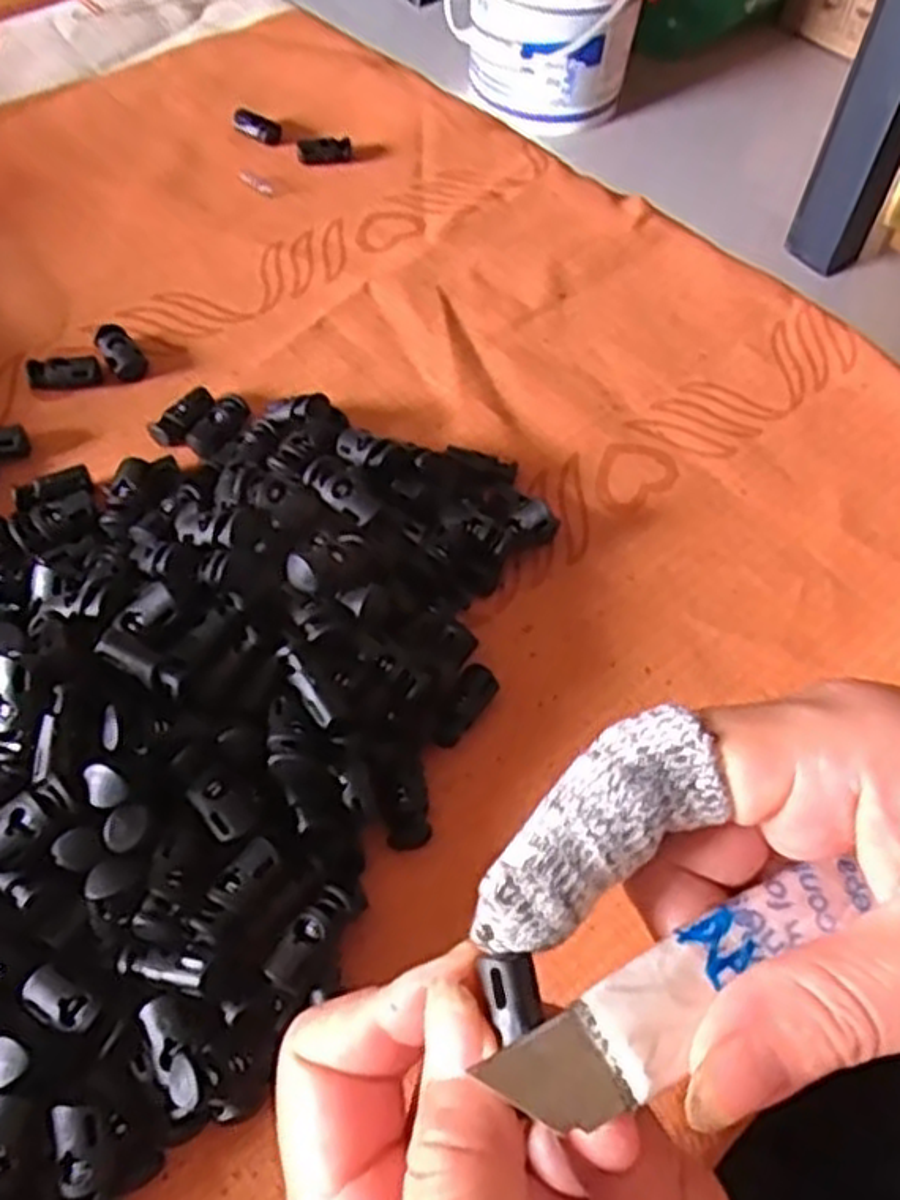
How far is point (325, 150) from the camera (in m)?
0.474
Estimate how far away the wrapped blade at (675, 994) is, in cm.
17.4
